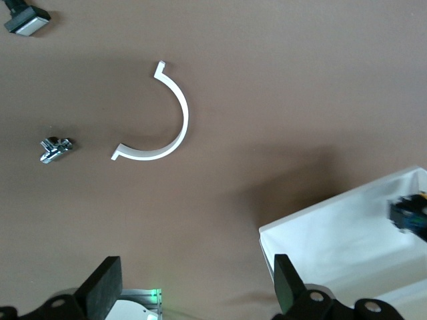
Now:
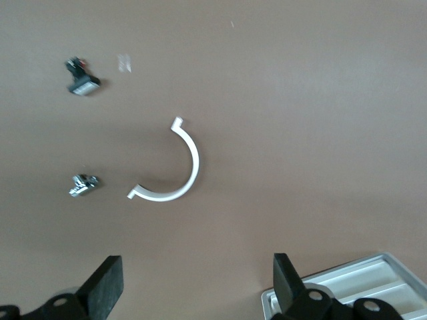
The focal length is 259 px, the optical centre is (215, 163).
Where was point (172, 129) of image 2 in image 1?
[154, 75]
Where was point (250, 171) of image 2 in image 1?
[247, 119]
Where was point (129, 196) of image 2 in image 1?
[111, 157]
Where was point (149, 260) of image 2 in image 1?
[143, 220]
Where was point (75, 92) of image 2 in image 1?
[17, 31]
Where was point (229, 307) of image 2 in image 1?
[228, 253]
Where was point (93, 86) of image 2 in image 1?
[40, 22]
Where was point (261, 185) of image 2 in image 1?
[258, 133]
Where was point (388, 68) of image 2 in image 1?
out of view
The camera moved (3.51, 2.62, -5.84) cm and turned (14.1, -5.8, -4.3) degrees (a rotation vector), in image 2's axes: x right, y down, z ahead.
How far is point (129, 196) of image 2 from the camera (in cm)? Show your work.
In image 1: (111, 157)
Lens distortion: small
Corrected for the turn = (111, 157) rotated by (-14.1, 5.8, 4.3) degrees = (137, 214)
Parallax in y = 214 − 196 = 18 px
Pixels from centre = 214 − 163 = 51 px
Depth = (focal length × move down − pixels from centre × move ahead) / parallax = (259 × 2.62 − 51 × (-5.84)) / 18 = (678.58 − (-297.84)) / 18 = 976.42 / 18 = 54.2 cm
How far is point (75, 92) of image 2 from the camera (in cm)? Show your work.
In image 1: (17, 31)
Lens distortion: small
Corrected for the turn = (17, 31) rotated by (-14.1, 5.8, 4.3) degrees = (77, 98)
Parallax in y = 98 − 92 = 6 px, too small to triangulate
Depth by eye ≈ 48.5 cm
